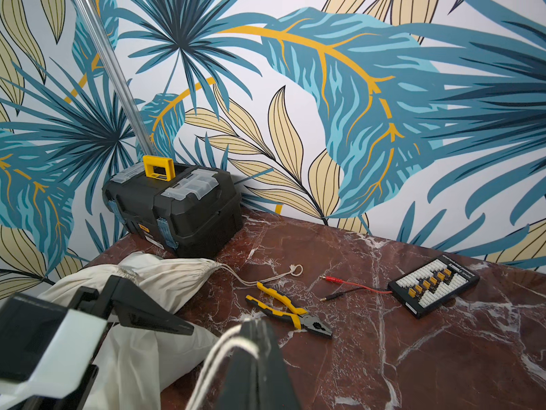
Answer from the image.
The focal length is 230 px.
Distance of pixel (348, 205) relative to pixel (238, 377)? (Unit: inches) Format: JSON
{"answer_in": 22.6}
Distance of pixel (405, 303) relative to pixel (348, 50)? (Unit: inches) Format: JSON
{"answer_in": 17.5}
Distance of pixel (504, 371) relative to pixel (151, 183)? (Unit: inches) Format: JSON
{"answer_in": 29.8}
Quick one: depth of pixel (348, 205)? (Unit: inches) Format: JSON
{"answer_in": 23.7}
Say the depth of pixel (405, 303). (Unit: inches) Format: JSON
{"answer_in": 17.2}
